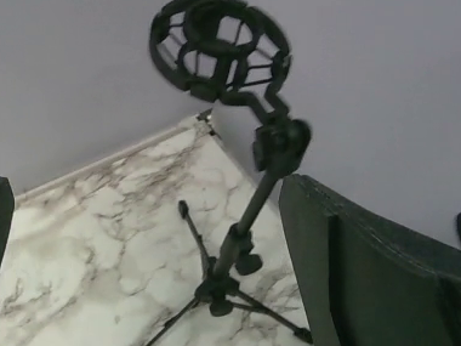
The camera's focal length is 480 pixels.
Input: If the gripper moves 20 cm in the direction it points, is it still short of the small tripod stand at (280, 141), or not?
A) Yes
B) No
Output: B
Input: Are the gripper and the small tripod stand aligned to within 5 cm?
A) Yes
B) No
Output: B
